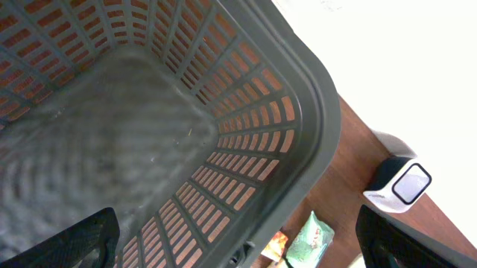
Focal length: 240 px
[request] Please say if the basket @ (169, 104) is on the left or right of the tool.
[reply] left
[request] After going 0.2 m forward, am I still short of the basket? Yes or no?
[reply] Yes.
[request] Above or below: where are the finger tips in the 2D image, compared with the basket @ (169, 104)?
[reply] Below.
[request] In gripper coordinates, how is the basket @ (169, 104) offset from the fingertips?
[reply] Left 0.121 m, down 0.065 m, forward 0.327 m.
